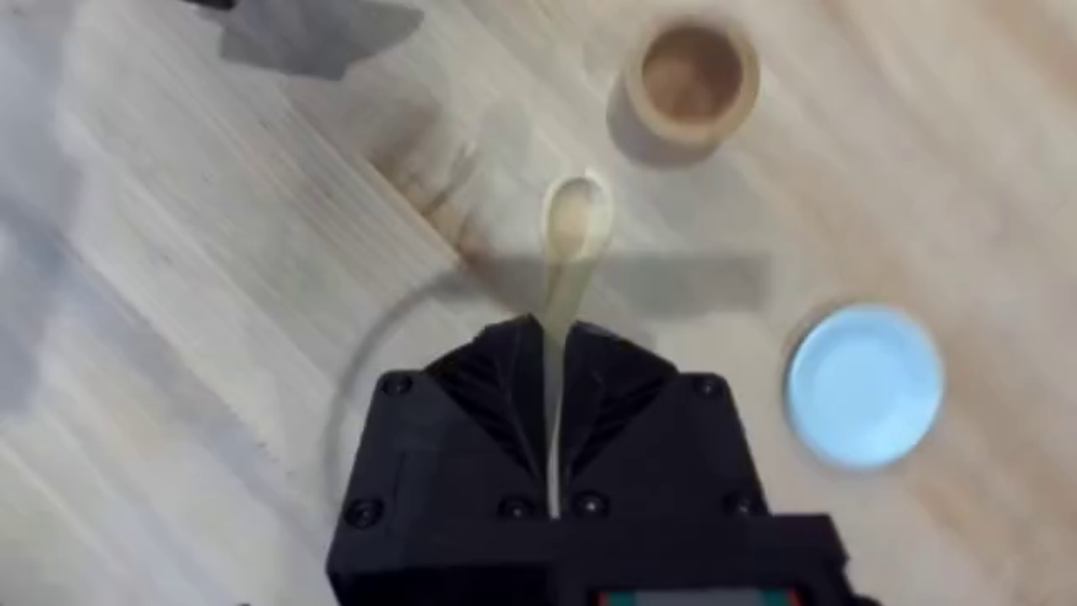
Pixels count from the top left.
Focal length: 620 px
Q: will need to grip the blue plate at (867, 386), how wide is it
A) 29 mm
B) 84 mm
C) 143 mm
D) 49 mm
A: B
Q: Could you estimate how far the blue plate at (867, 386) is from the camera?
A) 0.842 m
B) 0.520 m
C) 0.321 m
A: C
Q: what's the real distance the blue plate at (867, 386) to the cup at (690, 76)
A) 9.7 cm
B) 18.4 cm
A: B
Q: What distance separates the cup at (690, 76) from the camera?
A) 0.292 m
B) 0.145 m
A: A
